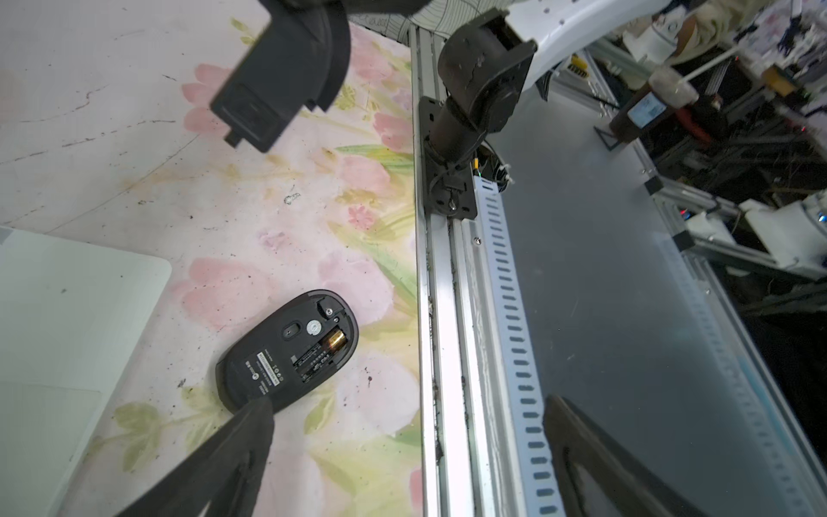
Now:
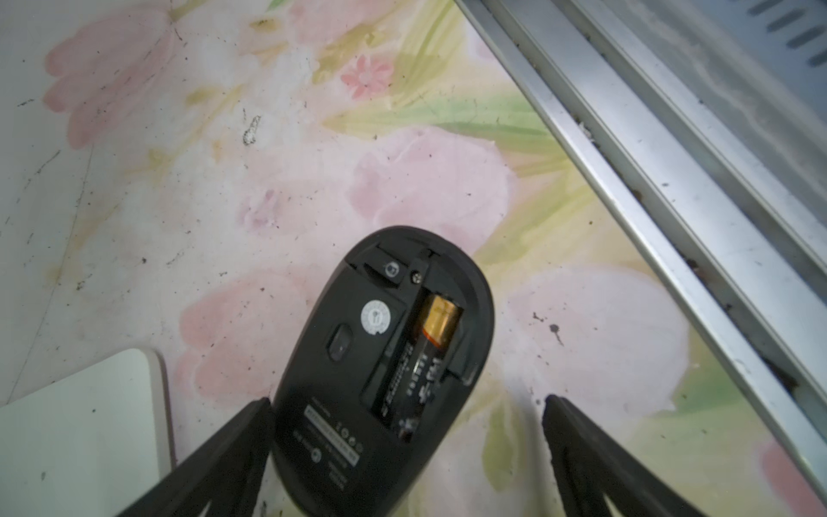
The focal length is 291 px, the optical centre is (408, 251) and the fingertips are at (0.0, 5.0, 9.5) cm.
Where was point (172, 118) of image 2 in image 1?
[253, 158]
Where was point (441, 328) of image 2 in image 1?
[336, 343]
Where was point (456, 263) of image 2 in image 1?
[352, 324]
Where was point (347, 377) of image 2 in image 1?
[289, 348]
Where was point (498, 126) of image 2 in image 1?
[399, 281]
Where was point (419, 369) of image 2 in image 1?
[320, 356]
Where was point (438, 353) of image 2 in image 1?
[330, 353]
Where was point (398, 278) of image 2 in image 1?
[329, 316]
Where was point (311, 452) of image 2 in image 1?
[253, 374]
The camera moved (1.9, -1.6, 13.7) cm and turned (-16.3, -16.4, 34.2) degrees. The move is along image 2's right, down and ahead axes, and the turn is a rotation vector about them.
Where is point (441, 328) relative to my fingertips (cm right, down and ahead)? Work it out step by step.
Same point in image 1: (336, 343)
Lens distortion: small
Without the rotation = (336, 343) rotated by (16.3, 16.4, -34.2) degrees = (455, 260)
Parallax in y = 260 - 328 = -68 px
Pixels from centre = 260 - 251 = 9 px
Depth = (focal length * move down - pixels from centre * move ahead) / parallax = (291 * (-1.6) - 9 * 13.7) / (-68) = (-465.6 - 123.3) / (-68) = -588.9 / (-68) = 8.7 cm
Right of the camera = (x - centre x) * depth / focal length = (441 - 408) * 8.7 / 291 = 1.0 cm
Down from the camera = (y - centre y) * depth / focal length = (328 - 251) * 8.7 / 291 = 2.3 cm
From the fingertips = (right, down, depth) - fingertips = (1.0, 2.3, 8.7) - (0.0, 5.0, 9.5) = (1.0, -2.7, -0.8) cm
Between the fingers? no
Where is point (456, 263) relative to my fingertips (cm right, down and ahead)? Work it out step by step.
Same point in image 1: (352, 324)
Lens distortion: small, but non-square pixels can throw off triangulation
Depth ~ 9.6 cm
Right of the camera = (x - centre x) * depth / focal length = (456 - 408) * 9.6 / 291 = 1.6 cm
Down from the camera = (y - centre y) * depth / focal length = (263 - 251) * 9.6 / 291 = 0.4 cm
From the fingertips = (right, down, depth) - fingertips = (1.6, 0.4, 9.6) - (0.0, 5.0, 9.5) = (1.6, -4.6, 0.1) cm
Between the fingers? no
